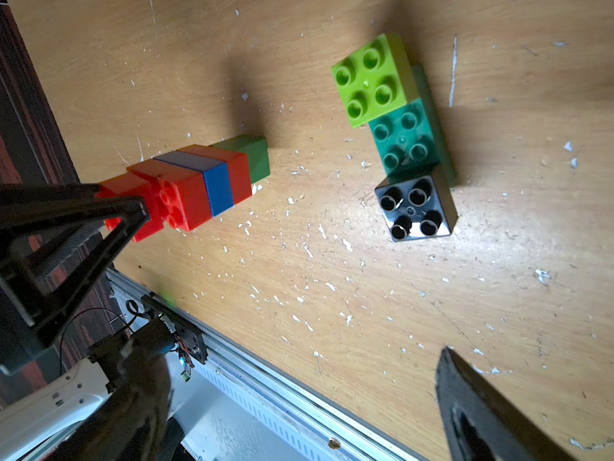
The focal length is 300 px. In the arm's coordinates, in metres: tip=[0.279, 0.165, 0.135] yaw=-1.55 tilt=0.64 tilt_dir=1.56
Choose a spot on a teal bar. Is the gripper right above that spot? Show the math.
Teal bar: pixel (406, 140)
Where the gripper would land: (397, 240)
Error right in the picture ≈ -0.010 m, ignoring height (the point only appears right of the landing spot because of the viewpoint)
Error up in the picture ≈ 0.046 m
Picture right, in the arm's axes = (cos(yaw), sin(yaw)) = (cos(-1.55), sin(-1.55)) = (0.021, -1.000)
Picture up, in the arm's axes = (-sin(yaw), cos(yaw)) = (1.000, 0.021)
Move = error right × picture right + error up × picture up = -0.010 × (0.021, -1.000) + 0.046 × (1.000, 0.021) = (0.046, 0.011) m
New position = tip + move = (0.279, 0.165) + (0.046, 0.011) = (0.325, 0.176) m
Length of the move = √(0.046² + 0.011²) = 0.047 m
Lined up (within 0.02 m)? 0.047 ≥ 0.02, so no
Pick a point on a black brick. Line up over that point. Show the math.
Black brick: pixel (415, 207)
Where the gripper would land: (397, 240)
Error right in the picture ≈ 0.005 m
Error up in the picture ≈ 0.020 m
Picture right, in the arm's axes = (cos(yaw), sin(yaw)) = (cos(-1.55), sin(-1.55)) = (0.021, -1.000)
Picture up, in the arm's axes = (-sin(yaw), cos(yaw)) = (1.000, 0.021)
Move = error right × picture right + error up × picture up = 0.005 × (0.021, -1.000) + 0.020 × (1.000, 0.021) = (0.020, -0.005) m
New position = tip + move = (0.279, 0.165) + (0.020, -0.005) = (0.299, 0.160) m
Length of the move = √(0.020² + (-0.005)²) = 0.021 m
Lined up before moving (within 0.02 m)? 0.021 ≥ 0.02, so no
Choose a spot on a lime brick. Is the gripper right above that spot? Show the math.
Lime brick: pixel (370, 79)
Where the gripper would land: (397, 240)
Error right in the picture ≈ -0.025 m
Error up in the picture ≈ 0.075 m
Picture right, in the arm's axes = (cos(yaw), sin(yaw)) = (cos(-1.55), sin(-1.55)) = (0.021, -1.000)
Picture up, in the arm's axes = (-sin(yaw), cos(yaw)) = (1.000, 0.021)
Move = error right × picture right + error up × picture up = -0.025 × (0.021, -1.000) + 0.075 × (1.000, 0.021) = (0.074, 0.027) m
New position = tip + move = (0.279, 0.165) + (0.074, 0.027) = (0.353, 0.192) m
Length of the move = √(0.074² + 0.027²) = 0.079 m
Lined up (within 0.02 m)? 0.079 ≥ 0.02, so no
